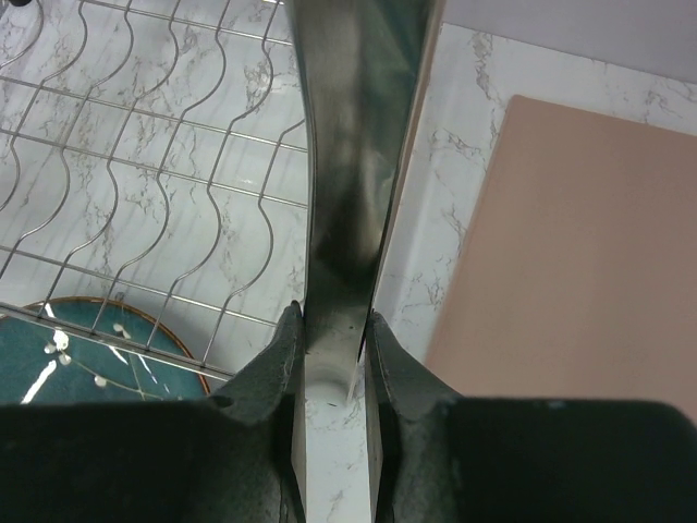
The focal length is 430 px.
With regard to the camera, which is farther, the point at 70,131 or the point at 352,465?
the point at 70,131

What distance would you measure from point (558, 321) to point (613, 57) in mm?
236

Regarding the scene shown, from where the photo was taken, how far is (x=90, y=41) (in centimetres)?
38.3

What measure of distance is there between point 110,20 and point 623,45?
0.448 m

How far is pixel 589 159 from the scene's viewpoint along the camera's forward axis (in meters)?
0.334

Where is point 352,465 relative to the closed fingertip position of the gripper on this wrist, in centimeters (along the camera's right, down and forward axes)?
(0.6, 11.9, 14.3)

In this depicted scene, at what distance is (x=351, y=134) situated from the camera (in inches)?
3.10

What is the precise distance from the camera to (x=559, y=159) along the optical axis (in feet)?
1.102

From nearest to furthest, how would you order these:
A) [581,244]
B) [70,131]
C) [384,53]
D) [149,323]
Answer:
1. [384,53]
2. [149,323]
3. [581,244]
4. [70,131]

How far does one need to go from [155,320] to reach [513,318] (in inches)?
9.90

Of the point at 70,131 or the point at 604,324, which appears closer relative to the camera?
the point at 604,324

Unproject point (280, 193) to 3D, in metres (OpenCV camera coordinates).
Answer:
(-0.053, -0.055, 0.342)

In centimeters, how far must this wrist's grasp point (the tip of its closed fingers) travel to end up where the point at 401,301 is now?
17.5

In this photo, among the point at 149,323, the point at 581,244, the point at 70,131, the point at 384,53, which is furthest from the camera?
the point at 70,131

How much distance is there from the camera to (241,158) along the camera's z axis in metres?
0.351

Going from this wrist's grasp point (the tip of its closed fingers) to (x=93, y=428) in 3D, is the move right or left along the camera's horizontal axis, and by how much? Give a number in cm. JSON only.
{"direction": "left", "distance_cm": 1.8}

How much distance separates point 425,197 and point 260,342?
16.9 centimetres

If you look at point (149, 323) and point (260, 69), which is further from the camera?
point (260, 69)

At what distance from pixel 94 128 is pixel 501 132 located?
0.344 m

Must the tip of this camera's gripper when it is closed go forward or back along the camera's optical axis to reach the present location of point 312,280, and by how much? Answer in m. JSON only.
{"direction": "back", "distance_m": 0.037}

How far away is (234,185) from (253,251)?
2.28 inches

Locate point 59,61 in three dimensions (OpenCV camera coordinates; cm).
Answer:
(-25.8, -18.1, 37.9)

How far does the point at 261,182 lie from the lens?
345 mm

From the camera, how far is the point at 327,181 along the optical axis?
86mm

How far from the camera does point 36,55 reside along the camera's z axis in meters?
0.381

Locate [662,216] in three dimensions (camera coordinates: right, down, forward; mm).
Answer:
(237, -35, 315)

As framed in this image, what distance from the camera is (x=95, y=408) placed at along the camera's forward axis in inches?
1.37
